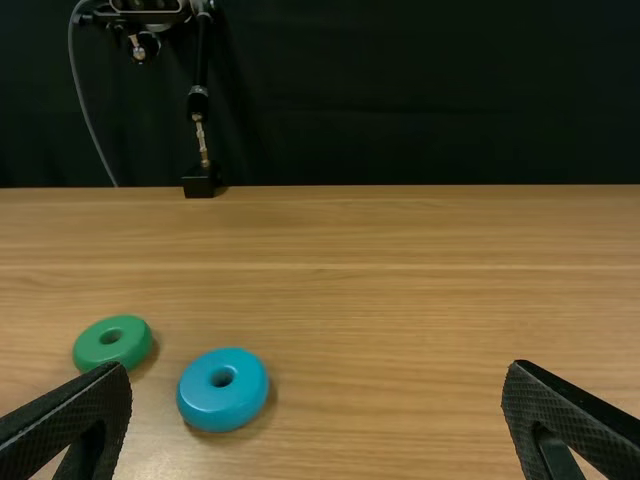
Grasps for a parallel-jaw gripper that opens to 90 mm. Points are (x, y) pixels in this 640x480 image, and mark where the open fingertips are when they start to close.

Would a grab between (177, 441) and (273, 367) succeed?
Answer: Yes

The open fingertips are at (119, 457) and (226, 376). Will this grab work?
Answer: No

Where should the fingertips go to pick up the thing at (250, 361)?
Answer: [[164, 415], [282, 377]]

